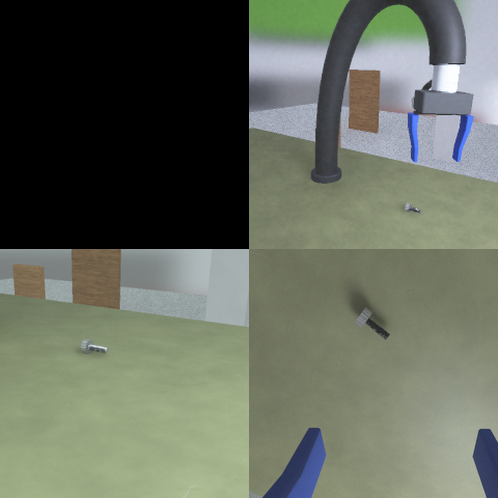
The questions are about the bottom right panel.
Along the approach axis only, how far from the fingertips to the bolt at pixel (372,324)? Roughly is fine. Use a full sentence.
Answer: Projected onto the approach axis, the distance from the fingertips to the bolt at pixel (372,324) comes to 0.13 metres.
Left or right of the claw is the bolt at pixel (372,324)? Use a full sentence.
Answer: To reach the bolt at pixel (372,324), the hand has to go left.
